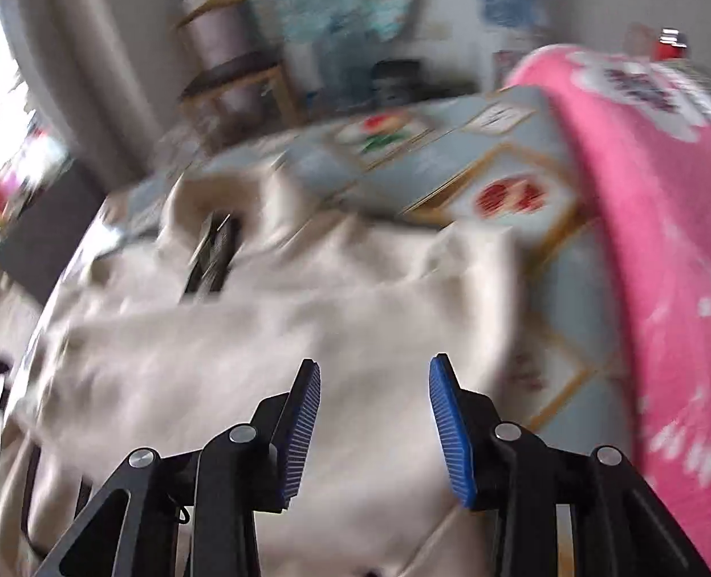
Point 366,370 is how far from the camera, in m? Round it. The camera is 0.20 m from point 366,370.
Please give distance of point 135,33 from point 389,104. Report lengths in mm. It comes to 1250 mm.
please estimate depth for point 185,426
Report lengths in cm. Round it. 21 cm or so.
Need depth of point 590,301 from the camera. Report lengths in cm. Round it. 19 cm from the camera.
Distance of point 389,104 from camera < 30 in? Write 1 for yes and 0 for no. 0
